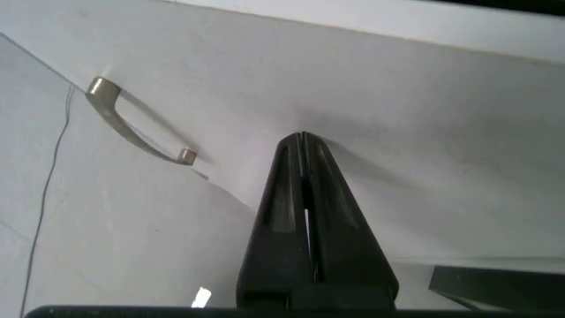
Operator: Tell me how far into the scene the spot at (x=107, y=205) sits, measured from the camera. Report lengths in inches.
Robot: 40.0 in
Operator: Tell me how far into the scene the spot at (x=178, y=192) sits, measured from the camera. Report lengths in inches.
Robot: 38.5 in
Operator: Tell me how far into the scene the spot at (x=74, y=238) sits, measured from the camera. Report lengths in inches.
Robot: 39.7 in
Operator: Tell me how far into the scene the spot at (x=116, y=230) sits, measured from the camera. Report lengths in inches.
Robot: 38.8 in
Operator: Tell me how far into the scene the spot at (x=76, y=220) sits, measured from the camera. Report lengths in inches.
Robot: 40.4 in
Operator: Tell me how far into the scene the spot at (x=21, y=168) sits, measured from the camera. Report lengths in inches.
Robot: 44.5 in
